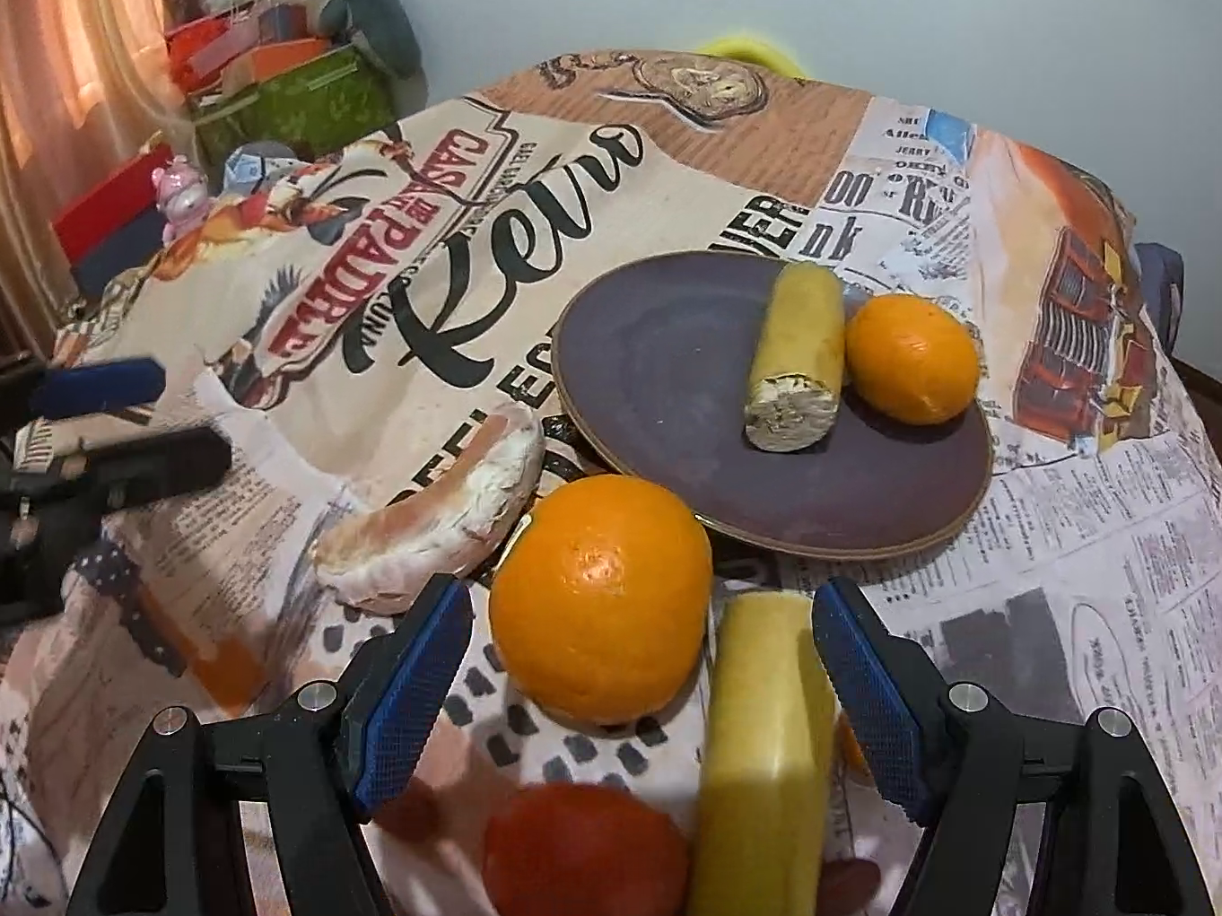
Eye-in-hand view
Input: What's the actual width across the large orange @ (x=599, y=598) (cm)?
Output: 5.3 cm.
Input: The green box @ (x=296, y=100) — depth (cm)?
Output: 97.1 cm.
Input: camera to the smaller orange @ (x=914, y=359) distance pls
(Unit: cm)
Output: 20.2 cm.
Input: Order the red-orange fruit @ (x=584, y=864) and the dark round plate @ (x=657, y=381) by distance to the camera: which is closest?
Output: The red-orange fruit.
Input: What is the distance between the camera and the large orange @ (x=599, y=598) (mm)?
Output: 119 mm.
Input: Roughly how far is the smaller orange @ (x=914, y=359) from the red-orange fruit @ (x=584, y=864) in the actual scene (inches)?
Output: 8.1 in.
